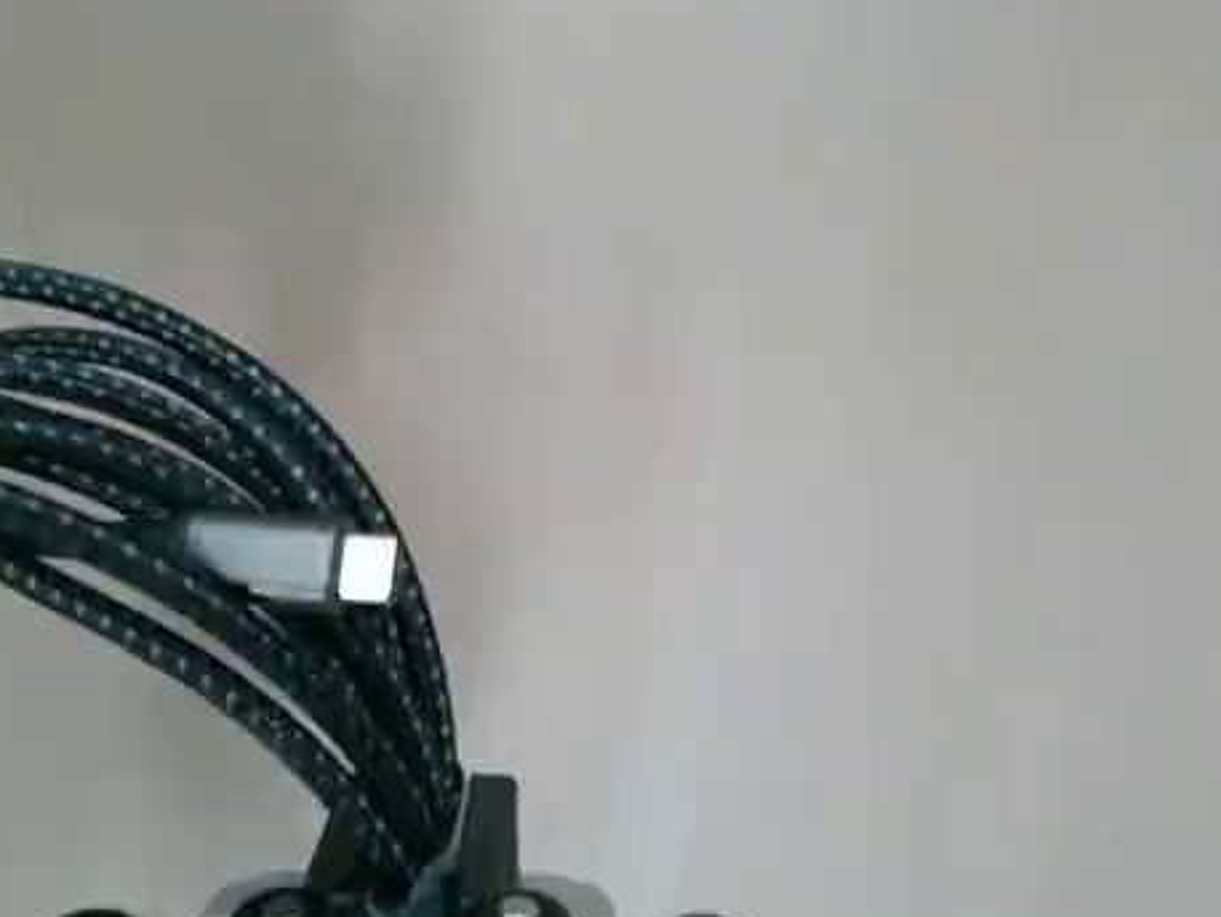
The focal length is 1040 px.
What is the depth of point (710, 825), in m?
0.37
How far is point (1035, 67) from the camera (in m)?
0.30
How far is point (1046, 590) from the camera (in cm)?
35.4
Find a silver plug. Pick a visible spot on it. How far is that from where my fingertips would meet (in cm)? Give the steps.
Where the fingertips would meet: at (432, 832), depth ~ 15.6 cm
Silver plug: at (305, 563), depth ~ 13.3 cm
Forward = object depth - fingertip depth = 13.3 - 15.6 = -2.3 cm
Right of the fingertips ~ -1.5 cm
Down from the fingertips ~ -4.2 cm
Total distance = sqrt(forward**2 + right**2 + down**2) = sqrt((-2.3)**2 + (-1.5)**2 + (-4.2)**2) = 5.0 cm
